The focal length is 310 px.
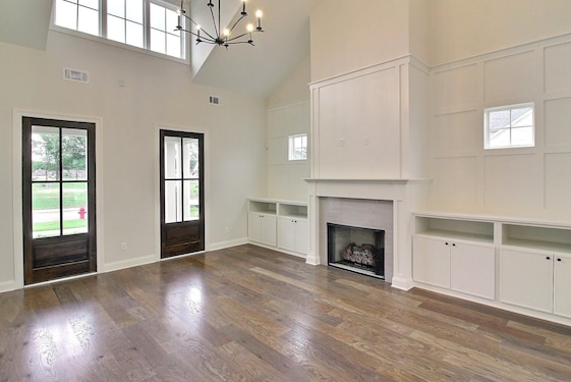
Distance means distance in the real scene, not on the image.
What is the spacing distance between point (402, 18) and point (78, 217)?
208 inches

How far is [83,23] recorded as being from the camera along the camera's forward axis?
466cm

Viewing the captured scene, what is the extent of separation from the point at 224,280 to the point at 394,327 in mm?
2368

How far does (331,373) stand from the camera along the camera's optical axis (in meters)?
2.34

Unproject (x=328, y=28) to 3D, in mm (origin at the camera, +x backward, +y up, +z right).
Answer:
(-4836, 2563, 675)

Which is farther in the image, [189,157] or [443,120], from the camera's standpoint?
[189,157]

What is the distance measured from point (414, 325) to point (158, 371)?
91.3 inches

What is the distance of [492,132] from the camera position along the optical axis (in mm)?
3896

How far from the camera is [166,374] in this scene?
7.79 feet

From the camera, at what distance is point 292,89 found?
6.36 m

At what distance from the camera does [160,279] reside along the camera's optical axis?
4530 millimetres

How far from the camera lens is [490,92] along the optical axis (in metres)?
3.84

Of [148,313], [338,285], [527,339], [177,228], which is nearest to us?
[527,339]

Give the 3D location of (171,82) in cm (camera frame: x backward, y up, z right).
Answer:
(-551, 193, -201)

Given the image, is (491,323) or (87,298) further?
(87,298)

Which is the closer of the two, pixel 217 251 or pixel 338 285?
pixel 338 285

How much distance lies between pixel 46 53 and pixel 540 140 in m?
6.39

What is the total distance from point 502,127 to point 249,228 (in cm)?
478

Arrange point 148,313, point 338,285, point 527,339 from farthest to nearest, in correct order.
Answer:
point 338,285 > point 148,313 > point 527,339

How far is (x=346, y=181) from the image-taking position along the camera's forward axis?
4607 millimetres

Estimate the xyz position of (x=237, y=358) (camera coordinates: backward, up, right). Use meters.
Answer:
(-2.55, -1.35, -0.38)

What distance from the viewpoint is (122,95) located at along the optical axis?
4976 millimetres

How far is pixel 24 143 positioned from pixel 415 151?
204 inches
